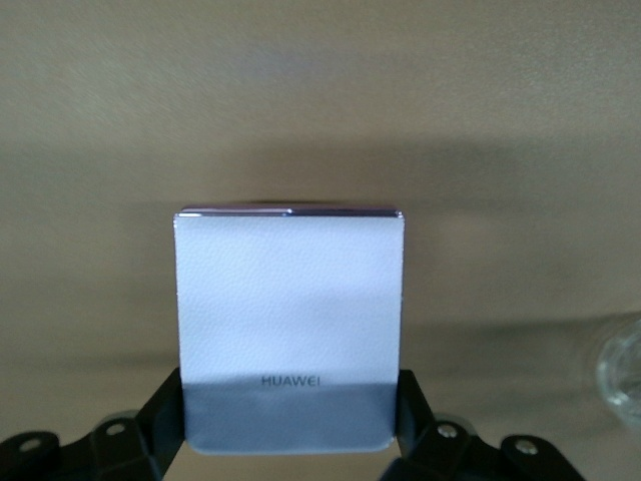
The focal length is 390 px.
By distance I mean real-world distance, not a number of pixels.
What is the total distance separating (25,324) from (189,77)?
0.131 m

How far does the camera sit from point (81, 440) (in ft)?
0.362

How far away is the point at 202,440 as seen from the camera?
0.130 metres

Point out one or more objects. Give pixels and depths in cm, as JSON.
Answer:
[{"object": "phone", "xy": [291, 332], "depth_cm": 12.7}]

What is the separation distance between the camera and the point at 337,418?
0.131 m

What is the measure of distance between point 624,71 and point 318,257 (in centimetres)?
14.2

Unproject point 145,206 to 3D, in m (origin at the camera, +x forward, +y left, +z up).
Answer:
(0.159, 0.073, 0.014)

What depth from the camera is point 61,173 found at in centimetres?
15.4

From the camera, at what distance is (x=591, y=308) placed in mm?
180

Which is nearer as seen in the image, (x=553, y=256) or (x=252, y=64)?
(x=252, y=64)

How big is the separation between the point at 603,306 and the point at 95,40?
0.242m

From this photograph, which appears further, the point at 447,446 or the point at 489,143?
the point at 489,143

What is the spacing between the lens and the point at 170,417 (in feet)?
0.421

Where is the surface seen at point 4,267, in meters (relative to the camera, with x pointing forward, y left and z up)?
(0.163, 0.136, -0.011)

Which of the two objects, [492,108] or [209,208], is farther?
[492,108]

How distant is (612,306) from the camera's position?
0.180 m

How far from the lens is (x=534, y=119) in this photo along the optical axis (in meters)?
0.155

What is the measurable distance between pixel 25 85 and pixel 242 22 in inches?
3.35
